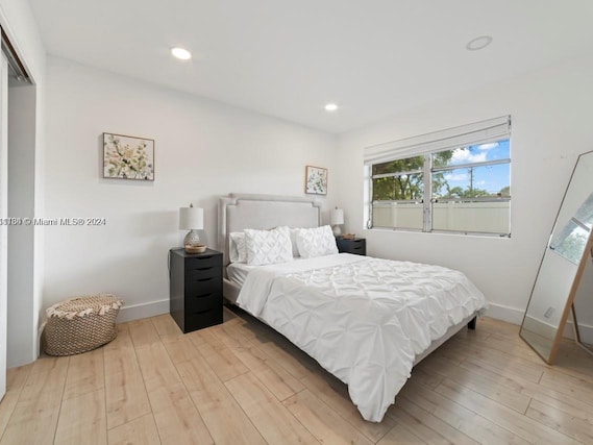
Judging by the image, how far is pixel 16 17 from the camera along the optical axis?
65.7 inches

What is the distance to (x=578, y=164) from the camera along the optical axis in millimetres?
2247

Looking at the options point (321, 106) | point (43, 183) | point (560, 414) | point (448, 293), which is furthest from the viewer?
point (321, 106)

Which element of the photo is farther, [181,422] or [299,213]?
[299,213]

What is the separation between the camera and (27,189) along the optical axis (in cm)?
209

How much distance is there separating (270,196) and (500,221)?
113 inches

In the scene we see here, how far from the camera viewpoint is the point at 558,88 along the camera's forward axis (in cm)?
237

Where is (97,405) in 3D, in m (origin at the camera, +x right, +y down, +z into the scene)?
(-1.20, 1.11, 1.65)

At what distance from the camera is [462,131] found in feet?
9.95

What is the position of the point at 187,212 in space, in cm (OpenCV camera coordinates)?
(-117, -11, 288)

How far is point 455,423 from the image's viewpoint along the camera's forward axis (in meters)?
1.43

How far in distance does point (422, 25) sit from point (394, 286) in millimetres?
2040

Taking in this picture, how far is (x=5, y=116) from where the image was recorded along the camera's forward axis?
1.66 meters

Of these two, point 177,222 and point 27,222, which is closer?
point 27,222

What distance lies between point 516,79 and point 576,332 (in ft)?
8.32

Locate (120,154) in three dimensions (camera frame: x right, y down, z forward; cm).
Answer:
(-182, -71, 282)

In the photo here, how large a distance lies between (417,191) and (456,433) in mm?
2938

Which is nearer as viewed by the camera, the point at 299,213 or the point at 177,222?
the point at 177,222

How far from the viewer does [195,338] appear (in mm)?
2512

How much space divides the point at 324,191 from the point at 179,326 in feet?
9.75

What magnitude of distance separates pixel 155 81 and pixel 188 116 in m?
0.45

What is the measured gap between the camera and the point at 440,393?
168 centimetres

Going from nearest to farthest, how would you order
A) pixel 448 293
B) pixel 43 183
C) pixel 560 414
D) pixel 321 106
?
pixel 560 414 → pixel 448 293 → pixel 43 183 → pixel 321 106
